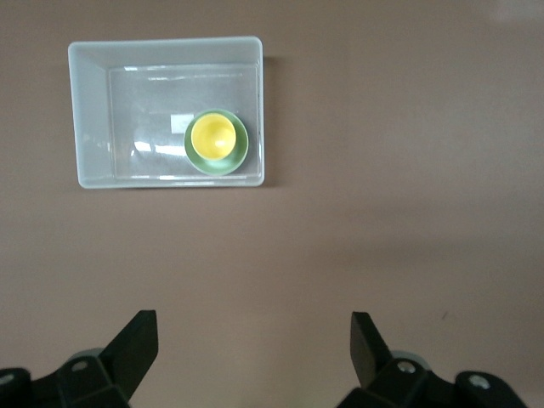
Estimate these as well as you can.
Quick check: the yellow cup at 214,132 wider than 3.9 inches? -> No.
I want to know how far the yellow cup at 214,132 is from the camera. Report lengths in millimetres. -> 587 millimetres.
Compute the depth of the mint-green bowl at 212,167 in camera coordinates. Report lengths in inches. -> 23.9 inches.
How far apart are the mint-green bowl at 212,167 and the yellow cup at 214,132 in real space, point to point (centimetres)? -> 6.5 centimetres.
